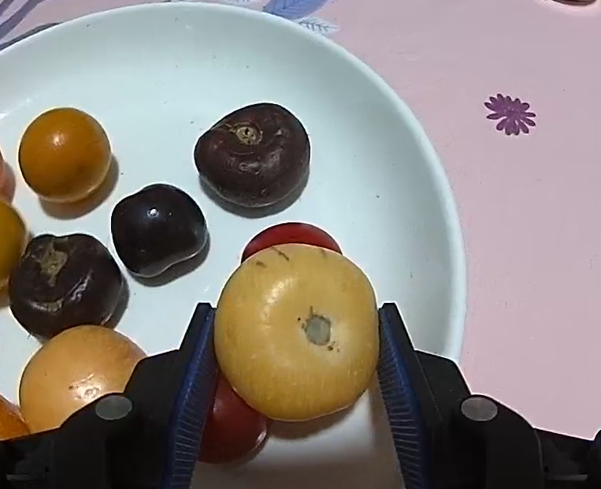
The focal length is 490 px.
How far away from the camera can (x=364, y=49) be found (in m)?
0.236

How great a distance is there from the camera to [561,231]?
178 mm

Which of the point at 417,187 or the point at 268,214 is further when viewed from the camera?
the point at 268,214

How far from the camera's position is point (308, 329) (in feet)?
0.352

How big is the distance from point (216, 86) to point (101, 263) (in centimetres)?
10.2

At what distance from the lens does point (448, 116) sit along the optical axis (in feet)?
0.690

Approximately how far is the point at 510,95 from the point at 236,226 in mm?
148

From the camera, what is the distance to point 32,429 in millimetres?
119

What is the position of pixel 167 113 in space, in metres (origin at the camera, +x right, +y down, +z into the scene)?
(-0.060, -0.058, 0.208)

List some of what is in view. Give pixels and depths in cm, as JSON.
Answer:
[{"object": "yellow round fruit", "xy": [295, 343], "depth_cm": 10.6}]

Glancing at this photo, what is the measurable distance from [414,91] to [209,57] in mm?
99

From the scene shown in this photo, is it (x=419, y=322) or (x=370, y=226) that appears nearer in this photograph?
(x=419, y=322)

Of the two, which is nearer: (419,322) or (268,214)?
(419,322)

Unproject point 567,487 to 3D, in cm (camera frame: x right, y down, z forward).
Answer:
(4.6, 4.3, 6.7)

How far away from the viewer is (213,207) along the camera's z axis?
0.602ft

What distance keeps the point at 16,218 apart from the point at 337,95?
0.132m

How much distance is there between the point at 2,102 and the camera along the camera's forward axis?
8.05 inches

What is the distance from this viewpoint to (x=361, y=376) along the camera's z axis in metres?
0.111
